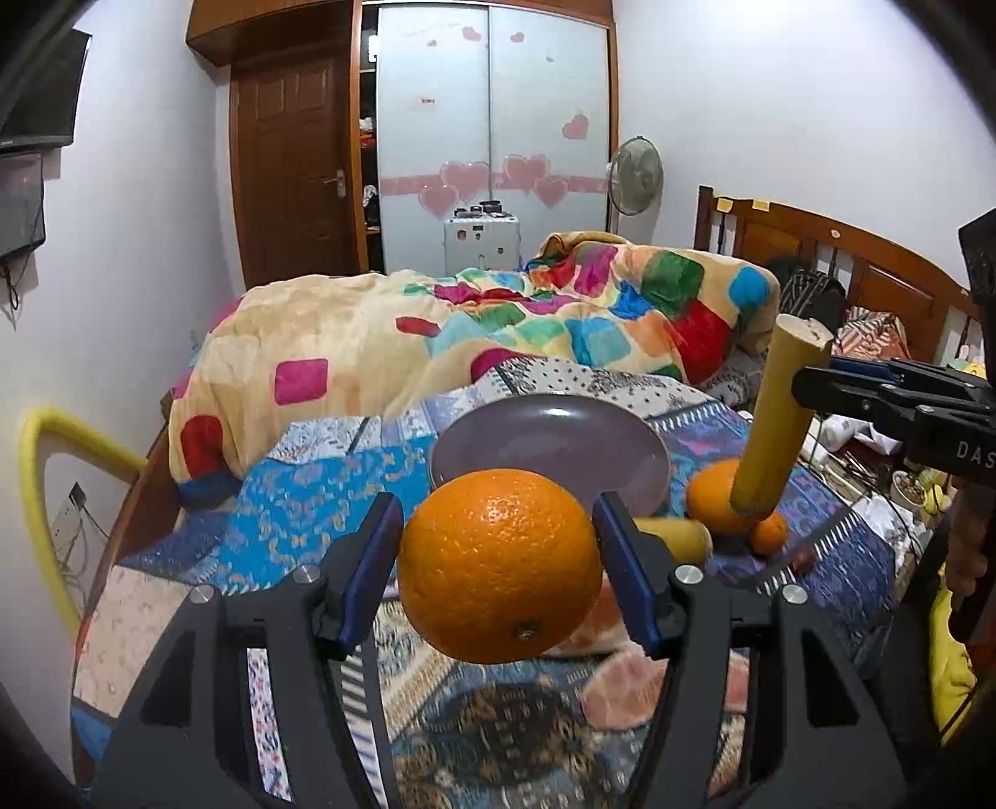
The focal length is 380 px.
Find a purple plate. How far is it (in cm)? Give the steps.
Position in the image: (589, 445)
Endpoints: (442, 433), (670, 466)
Span in the image = sqrt((670 - 442)^2 + (466 - 433)^2) = 230 px
Physical span: about 19.6 cm
Depth = focal length * physical span / span in the image = 380 * 19.6 / 230 = 32.4 cm
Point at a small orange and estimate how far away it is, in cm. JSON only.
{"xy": [499, 565], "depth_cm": 8.9}
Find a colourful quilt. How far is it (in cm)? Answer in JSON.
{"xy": [316, 346], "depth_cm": 58.4}
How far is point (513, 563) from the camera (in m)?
0.090
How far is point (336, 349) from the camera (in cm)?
58.0
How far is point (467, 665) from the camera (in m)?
0.172
